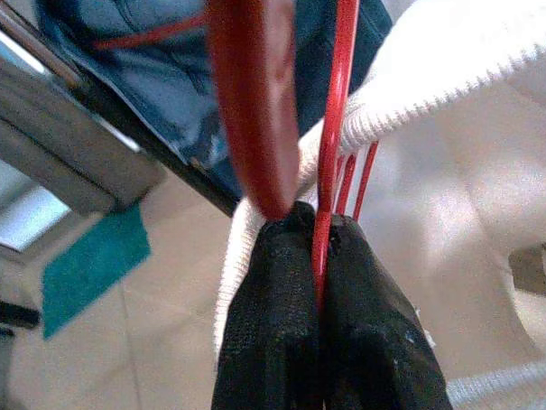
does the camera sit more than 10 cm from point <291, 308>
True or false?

False

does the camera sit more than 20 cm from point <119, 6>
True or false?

True

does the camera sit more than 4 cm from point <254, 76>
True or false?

True

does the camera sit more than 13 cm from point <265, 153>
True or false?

False

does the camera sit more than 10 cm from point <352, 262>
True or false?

False

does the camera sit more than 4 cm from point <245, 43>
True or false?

True

